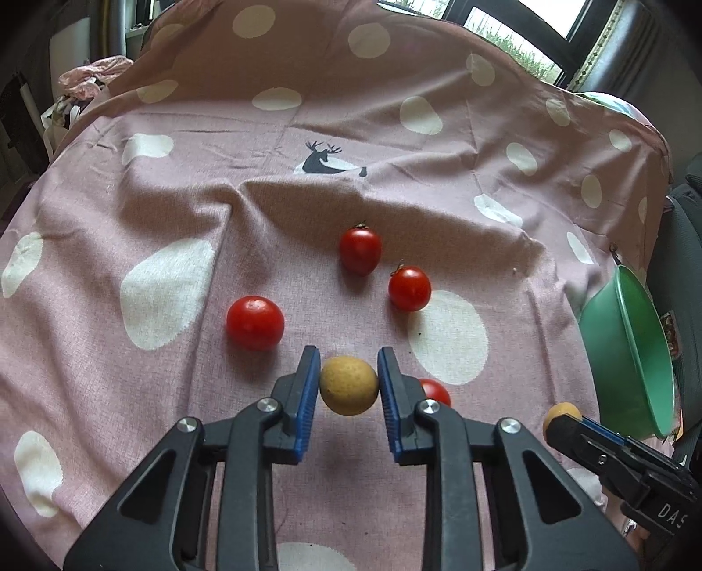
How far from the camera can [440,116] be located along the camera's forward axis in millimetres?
313

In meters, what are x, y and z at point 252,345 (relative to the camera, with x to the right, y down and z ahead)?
(-0.049, 0.029, 0.126)

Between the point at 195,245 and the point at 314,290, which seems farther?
the point at 314,290

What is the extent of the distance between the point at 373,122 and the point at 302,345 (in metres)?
0.275

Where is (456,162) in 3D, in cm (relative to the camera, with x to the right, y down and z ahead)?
(12.5, -15.0, 28.3)

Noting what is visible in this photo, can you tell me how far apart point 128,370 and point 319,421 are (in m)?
0.103

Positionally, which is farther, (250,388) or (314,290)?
(314,290)

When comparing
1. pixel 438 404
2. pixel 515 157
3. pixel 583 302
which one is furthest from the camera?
pixel 515 157

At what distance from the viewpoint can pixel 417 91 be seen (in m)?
0.303

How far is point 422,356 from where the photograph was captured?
162 mm

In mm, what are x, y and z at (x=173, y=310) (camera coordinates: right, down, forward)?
(-85, 11, 107)

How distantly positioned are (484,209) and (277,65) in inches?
13.77

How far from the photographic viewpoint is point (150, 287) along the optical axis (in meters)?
0.114

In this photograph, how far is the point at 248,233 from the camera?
14.9 centimetres

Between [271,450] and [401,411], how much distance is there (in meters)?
0.041

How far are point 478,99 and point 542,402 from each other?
43.4cm

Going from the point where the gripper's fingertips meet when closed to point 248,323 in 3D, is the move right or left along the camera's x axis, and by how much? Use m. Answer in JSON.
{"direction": "left", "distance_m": 0.050}

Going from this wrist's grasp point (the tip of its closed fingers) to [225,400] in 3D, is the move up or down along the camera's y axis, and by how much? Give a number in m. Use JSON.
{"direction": "down", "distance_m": 0.021}

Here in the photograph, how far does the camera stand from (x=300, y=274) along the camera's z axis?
0.169 meters

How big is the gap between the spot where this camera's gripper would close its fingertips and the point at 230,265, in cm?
8.4

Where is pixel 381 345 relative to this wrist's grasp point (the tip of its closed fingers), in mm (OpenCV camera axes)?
(18, 0, 30)

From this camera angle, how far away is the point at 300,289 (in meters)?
0.165

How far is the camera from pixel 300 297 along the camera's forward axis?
16.2cm

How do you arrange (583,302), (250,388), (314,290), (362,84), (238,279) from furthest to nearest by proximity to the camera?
(362,84) > (583,302) > (314,290) > (238,279) > (250,388)

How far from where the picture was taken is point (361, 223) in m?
0.182

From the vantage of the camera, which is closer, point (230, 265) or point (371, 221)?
point (230, 265)

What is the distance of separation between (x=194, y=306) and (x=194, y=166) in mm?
158
